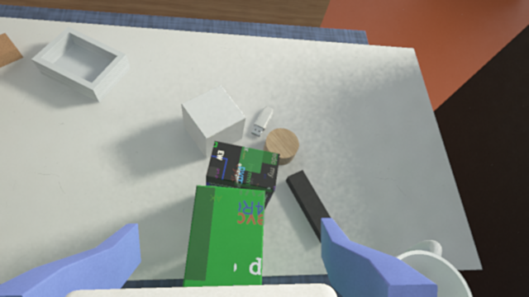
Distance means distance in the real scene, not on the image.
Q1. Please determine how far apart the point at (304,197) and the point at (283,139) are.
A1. Approx. 7.5 centimetres.

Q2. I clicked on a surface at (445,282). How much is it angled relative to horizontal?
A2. Approx. 88 degrees.

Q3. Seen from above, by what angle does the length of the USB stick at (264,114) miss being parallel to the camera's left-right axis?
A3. Approx. 66 degrees.

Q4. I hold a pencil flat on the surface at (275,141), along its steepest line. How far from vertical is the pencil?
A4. Approx. 90 degrees.

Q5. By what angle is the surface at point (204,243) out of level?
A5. Approx. 0 degrees.

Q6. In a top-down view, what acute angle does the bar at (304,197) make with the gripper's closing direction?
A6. Approx. 64 degrees.

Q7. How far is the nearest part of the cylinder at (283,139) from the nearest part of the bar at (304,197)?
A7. Approx. 1.8 centimetres.

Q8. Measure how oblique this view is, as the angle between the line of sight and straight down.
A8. Approx. 28 degrees.

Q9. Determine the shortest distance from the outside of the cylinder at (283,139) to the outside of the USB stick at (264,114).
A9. Approx. 1.0 centimetres.

